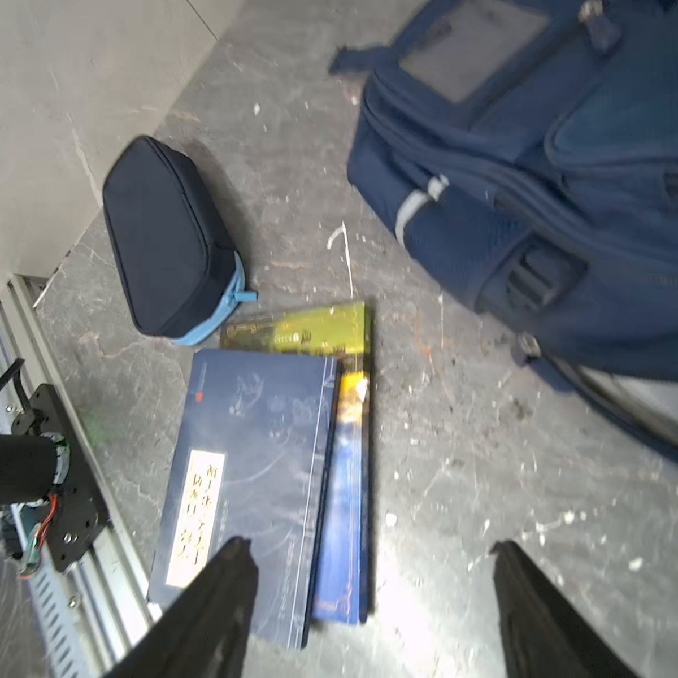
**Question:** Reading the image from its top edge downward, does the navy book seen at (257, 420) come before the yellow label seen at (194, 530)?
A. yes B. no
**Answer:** A

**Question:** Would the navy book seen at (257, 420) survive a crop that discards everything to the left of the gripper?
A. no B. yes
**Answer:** A

